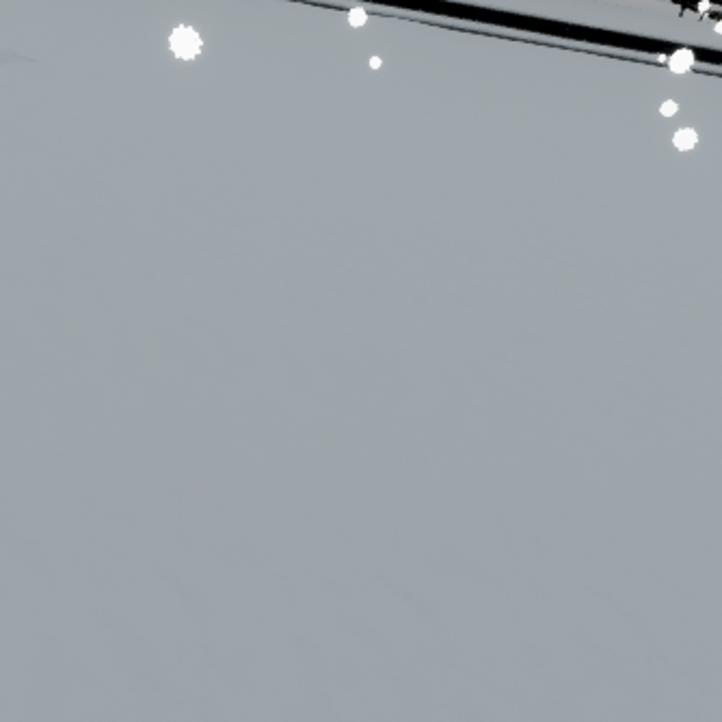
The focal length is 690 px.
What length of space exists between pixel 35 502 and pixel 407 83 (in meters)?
5.75

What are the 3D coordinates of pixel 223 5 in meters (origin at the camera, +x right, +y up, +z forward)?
(-1.57, 3.97, 8.00)

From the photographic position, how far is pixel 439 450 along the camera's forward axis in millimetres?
2480

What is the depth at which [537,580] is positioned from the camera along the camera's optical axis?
208 cm

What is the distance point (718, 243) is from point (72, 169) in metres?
4.05

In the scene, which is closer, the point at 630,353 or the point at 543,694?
the point at 543,694

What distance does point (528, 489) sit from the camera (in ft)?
7.94

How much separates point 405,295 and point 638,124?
484 centimetres

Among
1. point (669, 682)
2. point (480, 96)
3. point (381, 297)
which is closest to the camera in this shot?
point (669, 682)

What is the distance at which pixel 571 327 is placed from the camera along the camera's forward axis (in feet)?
11.2

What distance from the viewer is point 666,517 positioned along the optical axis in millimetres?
2445

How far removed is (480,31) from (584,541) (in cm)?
862

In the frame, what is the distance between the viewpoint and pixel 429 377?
2.85 meters

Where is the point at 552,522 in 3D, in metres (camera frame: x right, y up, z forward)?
(0.63, -0.54, 2.30)

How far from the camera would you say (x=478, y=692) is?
1.74m

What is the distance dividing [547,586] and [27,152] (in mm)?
3542

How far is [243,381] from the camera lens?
2.59 m

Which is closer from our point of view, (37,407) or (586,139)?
(37,407)

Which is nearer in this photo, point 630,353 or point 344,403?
point 344,403

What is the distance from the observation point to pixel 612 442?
9.00 feet

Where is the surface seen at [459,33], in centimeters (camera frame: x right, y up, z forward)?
(123, 415, 920)

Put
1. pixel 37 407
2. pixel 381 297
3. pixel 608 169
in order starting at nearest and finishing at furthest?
1. pixel 37 407
2. pixel 381 297
3. pixel 608 169

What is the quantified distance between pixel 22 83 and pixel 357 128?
2344 millimetres
